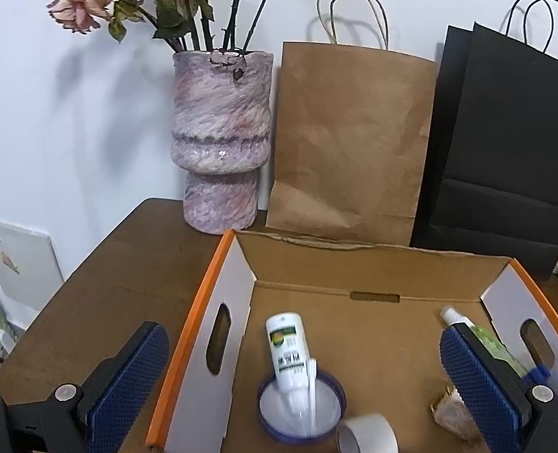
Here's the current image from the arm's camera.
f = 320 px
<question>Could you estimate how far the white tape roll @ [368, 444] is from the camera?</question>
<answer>Approx. 155 millimetres.</answer>
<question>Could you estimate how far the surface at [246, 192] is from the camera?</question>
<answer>Approx. 425 millimetres.</answer>
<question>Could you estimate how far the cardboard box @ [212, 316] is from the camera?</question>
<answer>Approx. 232 millimetres.</answer>
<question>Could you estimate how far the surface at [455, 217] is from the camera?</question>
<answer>Approx. 364 millimetres.</answer>
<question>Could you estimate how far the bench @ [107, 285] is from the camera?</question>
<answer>Approx. 326 millimetres.</answer>
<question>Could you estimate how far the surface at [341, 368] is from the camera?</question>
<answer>Approx. 257 millimetres.</answer>
